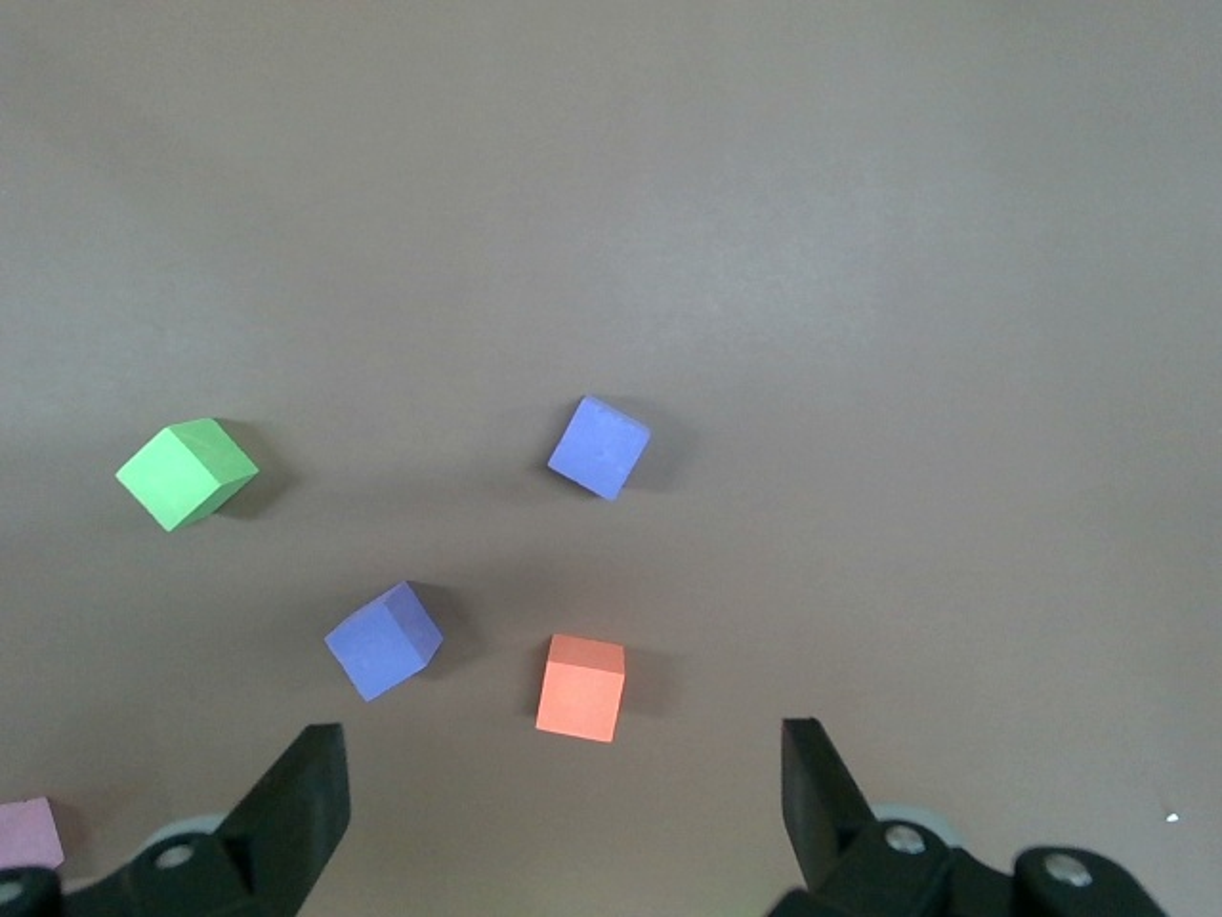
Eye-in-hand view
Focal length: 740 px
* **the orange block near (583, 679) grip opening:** 61 mm
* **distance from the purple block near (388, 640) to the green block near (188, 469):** 201 mm
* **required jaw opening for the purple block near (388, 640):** 74 mm
